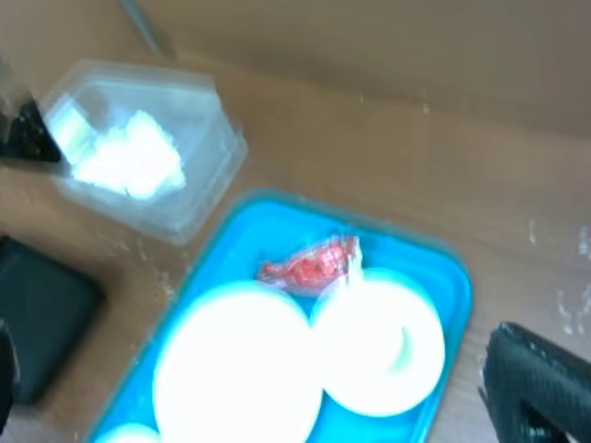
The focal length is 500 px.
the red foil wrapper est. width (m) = 0.048
